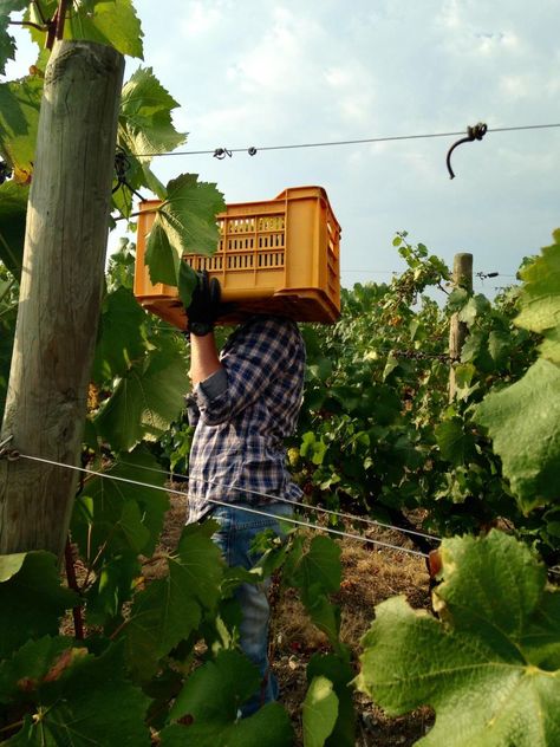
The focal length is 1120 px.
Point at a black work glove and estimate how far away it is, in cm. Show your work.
Pixel: (203, 305)
Edge pixels: (199, 336), (207, 272)
Size in the image = √((207 - 199)² + (336 - 272)²) = 64 px
True size ≈ 16.8 cm
Distance = focal length × true size / size in the image = 1120 × 16.8 / 64 = 294.0 cm
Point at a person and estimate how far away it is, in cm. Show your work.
Pixel: (243, 447)
Edge pixels: (215, 280), (254, 709)
Size in the image = √((254 - 215)² + (709 - 280)²) = 431 px
True size ≈ 115.5 cm
Distance = focal length × true size / size in the image = 1120 × 115.5 / 431 = 300.1 cm
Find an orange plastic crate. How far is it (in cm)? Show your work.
Pixel: (260, 260)
Edge pixels: (135, 279), (338, 248)
Size in the image = √((338 - 135)² + (279 - 248)²) = 205 px
True size ≈ 53.3 cm
Distance = focal length × true size / size in the image = 1120 × 53.3 / 205 = 291.2 cm
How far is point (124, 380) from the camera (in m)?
2.348
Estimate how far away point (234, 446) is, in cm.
298.8
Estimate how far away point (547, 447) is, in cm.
156.1
